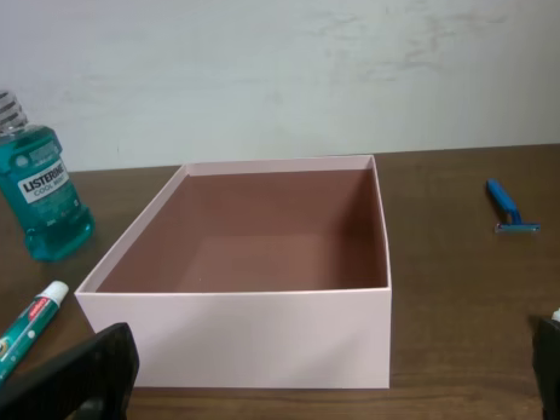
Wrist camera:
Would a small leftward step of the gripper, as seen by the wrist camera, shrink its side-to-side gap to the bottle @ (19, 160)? Yes
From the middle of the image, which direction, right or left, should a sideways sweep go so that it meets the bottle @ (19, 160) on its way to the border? Left
